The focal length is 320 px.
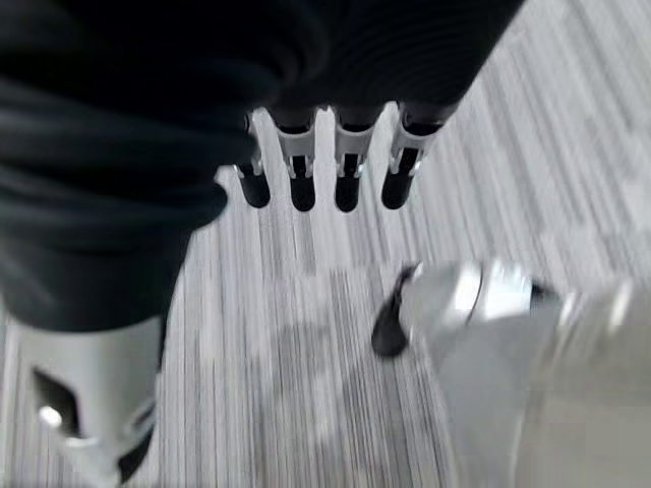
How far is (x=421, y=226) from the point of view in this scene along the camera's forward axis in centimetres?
61.9

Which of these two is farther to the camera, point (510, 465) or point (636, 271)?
point (636, 271)

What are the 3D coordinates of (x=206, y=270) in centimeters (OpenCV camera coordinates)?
(-19.9, 2.2, 61.8)

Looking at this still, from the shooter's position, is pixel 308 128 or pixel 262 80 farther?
pixel 308 128

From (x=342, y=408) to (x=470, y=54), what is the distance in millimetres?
554

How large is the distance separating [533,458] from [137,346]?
0.681 feet

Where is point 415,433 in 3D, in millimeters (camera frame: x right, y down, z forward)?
(171, 283, 523)

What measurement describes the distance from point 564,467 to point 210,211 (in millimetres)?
207

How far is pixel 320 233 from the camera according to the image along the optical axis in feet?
2.043

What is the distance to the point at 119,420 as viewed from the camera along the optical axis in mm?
78

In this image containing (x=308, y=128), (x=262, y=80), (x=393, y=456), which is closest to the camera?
(x=262, y=80)

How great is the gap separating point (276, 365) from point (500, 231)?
19.11 inches

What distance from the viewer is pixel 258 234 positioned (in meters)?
0.631

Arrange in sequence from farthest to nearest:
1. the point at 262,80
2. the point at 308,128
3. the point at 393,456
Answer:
the point at 393,456
the point at 308,128
the point at 262,80

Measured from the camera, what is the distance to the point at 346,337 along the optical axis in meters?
0.567

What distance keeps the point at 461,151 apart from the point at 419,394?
480mm

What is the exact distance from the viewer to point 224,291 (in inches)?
23.82

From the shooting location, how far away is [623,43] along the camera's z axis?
680 mm

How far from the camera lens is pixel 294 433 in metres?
0.531

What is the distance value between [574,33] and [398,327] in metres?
0.775

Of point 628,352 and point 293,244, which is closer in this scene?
point 628,352

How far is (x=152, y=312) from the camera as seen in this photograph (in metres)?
0.073

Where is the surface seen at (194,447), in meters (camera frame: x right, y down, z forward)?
(-0.192, 0.313, 0.536)
